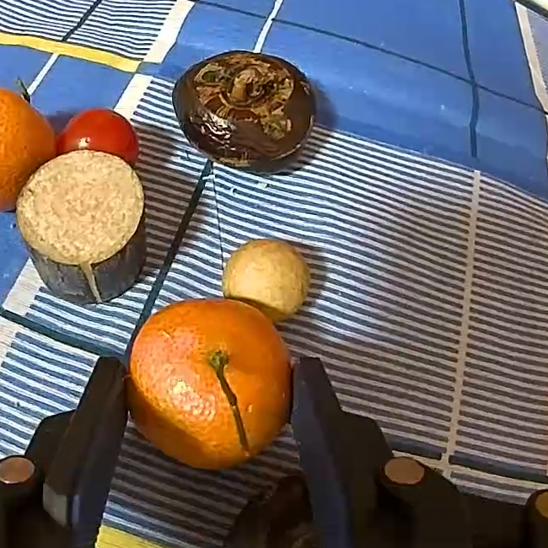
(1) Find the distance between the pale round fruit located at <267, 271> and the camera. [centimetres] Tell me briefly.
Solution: 13.3 centimeters.
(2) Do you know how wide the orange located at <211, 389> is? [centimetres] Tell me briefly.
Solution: Probably around 3.6 centimeters.
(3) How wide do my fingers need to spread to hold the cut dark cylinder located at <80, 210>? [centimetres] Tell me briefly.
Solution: I'd put it at 3.3 centimeters.
